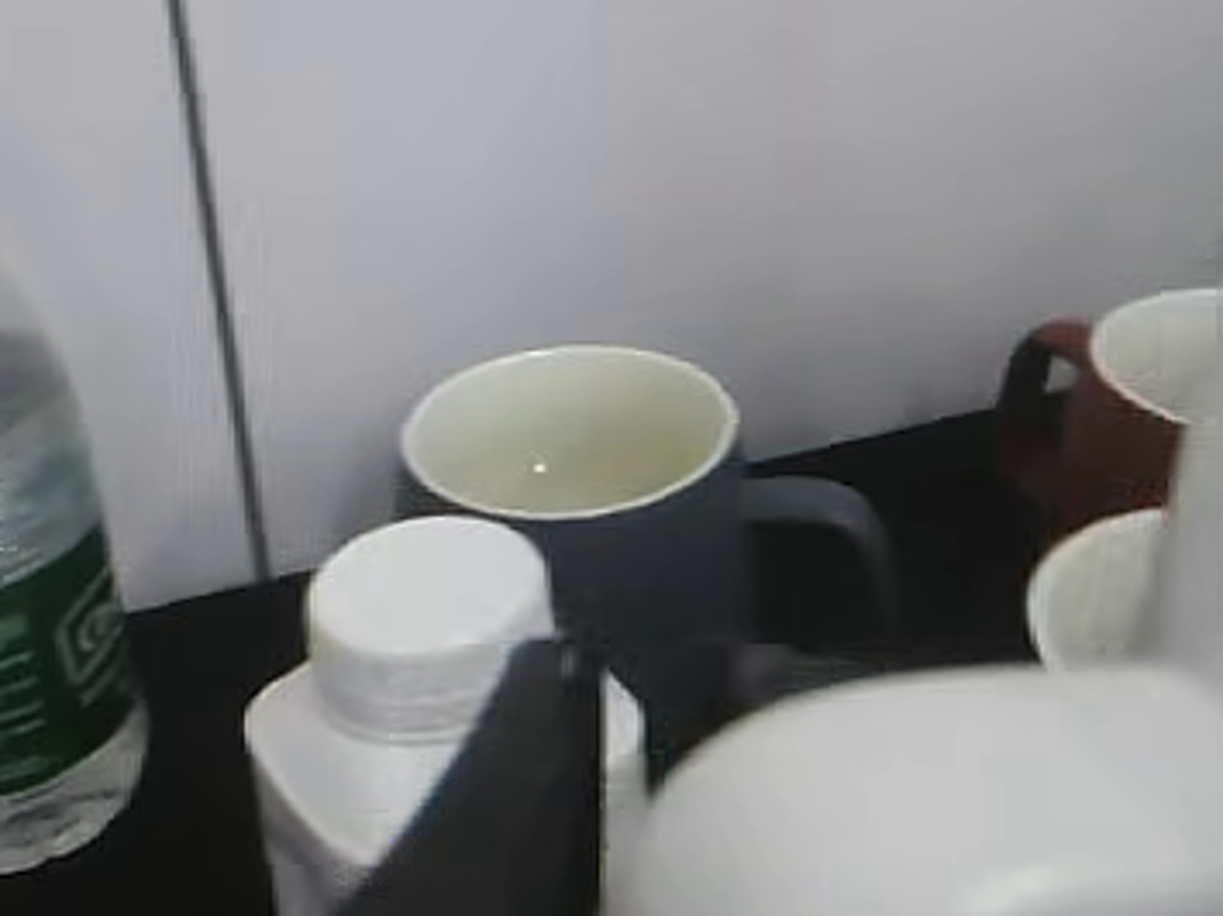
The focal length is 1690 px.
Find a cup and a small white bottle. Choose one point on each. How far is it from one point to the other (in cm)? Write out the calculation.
Cup: pixel (597, 452), depth ≈ 40.2 cm
Small white bottle: pixel (422, 607), depth ≈ 26.0 cm
Offset in the image plane ≈ 2.9 cm
Depth offset = 40.2 − 26.0 = 14.2 cm
Straight-line distance = √(offset in the image plane² + depth offset²) = √(2.9² + 14.2²) = 14.5 cm
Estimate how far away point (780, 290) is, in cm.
50.7
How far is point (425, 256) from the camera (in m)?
0.457
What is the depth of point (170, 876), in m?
0.364
